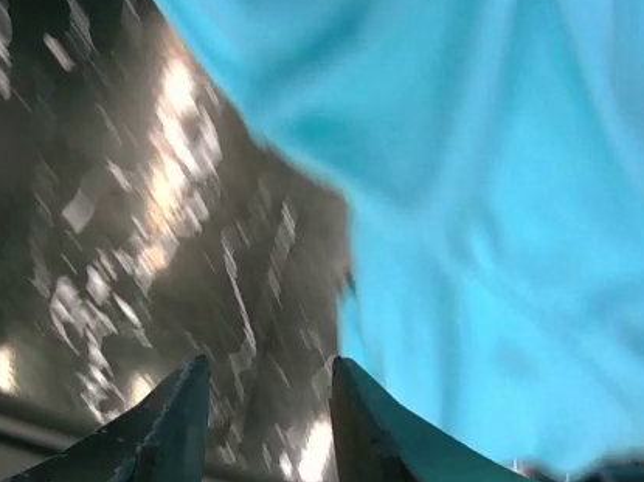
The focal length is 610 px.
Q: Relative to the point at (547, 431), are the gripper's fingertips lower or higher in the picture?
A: Higher.
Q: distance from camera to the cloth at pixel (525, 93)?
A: Around 230 mm.
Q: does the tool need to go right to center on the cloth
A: Yep.
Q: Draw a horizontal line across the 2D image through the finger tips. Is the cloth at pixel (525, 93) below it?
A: Nope.
